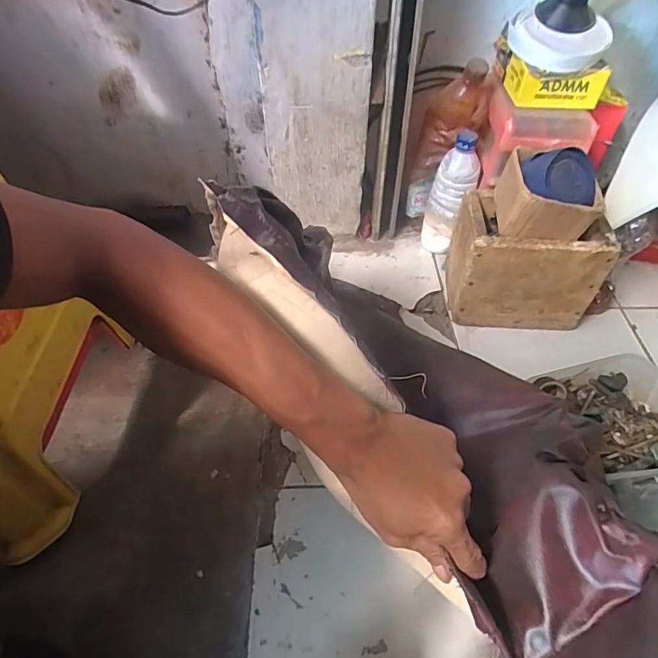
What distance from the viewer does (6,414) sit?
0.460 metres

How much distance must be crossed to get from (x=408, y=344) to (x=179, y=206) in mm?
576

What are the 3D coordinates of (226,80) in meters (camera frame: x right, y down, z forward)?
(-0.165, -0.400, 0.721)

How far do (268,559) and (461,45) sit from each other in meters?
0.809

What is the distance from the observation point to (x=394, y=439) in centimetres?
34.3

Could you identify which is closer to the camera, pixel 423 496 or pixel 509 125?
pixel 423 496

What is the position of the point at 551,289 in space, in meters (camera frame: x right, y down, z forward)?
(0.331, -0.059, 0.667)

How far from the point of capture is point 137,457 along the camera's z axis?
1.949 ft

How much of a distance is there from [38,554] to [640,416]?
754 millimetres

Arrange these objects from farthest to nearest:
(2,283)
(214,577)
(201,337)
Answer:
(214,577), (201,337), (2,283)

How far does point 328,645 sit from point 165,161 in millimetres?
796

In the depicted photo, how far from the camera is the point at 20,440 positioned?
473mm

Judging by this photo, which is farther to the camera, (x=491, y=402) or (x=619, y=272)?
(x=619, y=272)

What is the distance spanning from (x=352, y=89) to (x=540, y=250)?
0.353m

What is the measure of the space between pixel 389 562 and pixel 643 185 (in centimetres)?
58.1

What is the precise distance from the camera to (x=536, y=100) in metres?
0.651

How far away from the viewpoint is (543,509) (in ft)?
1.209

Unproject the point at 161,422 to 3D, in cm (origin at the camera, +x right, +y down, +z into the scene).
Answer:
(-23.6, 13.2, 63.1)

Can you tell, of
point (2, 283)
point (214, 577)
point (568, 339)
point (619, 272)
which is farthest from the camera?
point (619, 272)

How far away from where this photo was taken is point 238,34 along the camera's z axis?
67.4 centimetres

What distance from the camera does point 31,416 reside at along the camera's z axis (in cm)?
48.6

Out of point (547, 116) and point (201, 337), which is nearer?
point (201, 337)

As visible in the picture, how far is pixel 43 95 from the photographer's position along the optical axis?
73.5cm
